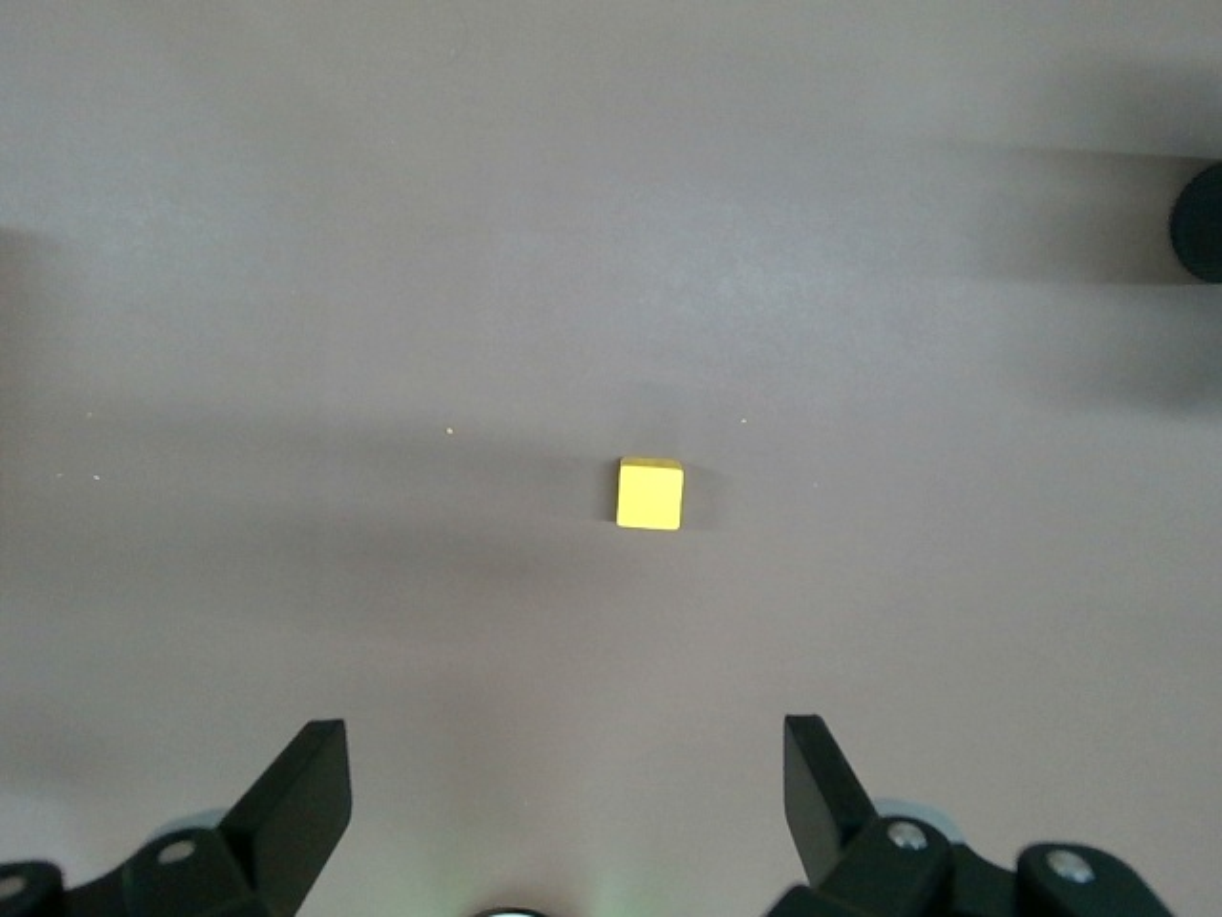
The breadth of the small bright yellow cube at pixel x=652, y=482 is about 1.9 inches.
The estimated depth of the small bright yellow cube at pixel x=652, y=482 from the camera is 22.6 inches.
